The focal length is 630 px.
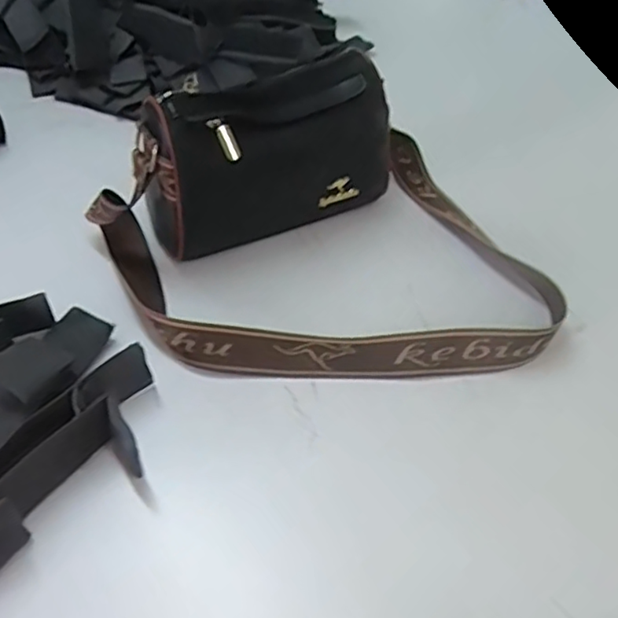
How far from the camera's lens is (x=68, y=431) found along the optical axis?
1.373 feet

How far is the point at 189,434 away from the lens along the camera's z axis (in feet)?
1.549

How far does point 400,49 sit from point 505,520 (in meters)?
0.893

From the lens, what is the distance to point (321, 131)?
57.2 cm

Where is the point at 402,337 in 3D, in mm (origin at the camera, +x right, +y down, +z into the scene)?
(78, 24, 522)

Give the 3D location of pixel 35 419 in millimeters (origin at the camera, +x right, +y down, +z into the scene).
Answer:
(-182, 74, 420)

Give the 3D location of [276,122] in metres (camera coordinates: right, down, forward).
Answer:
(-0.028, -0.161, 0.542)

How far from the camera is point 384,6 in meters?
1.128

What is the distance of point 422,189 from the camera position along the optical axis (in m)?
0.703

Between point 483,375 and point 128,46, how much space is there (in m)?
0.635

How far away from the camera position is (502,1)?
113.4 cm

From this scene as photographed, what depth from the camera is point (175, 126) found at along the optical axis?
1.682 feet

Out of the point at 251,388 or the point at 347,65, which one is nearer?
the point at 251,388

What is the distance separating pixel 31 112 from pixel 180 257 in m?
0.369

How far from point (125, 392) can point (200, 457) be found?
77 millimetres

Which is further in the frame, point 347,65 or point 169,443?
point 347,65

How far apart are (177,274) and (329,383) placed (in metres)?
0.190

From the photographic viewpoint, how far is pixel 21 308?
503 millimetres

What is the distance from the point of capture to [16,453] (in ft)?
1.308

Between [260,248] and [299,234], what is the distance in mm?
43

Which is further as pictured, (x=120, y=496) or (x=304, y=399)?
(x=304, y=399)

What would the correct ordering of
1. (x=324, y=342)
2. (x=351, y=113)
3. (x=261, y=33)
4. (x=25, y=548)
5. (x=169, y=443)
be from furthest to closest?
(x=261, y=33) → (x=351, y=113) → (x=324, y=342) → (x=169, y=443) → (x=25, y=548)

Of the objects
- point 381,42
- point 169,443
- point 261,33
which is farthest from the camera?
point 381,42
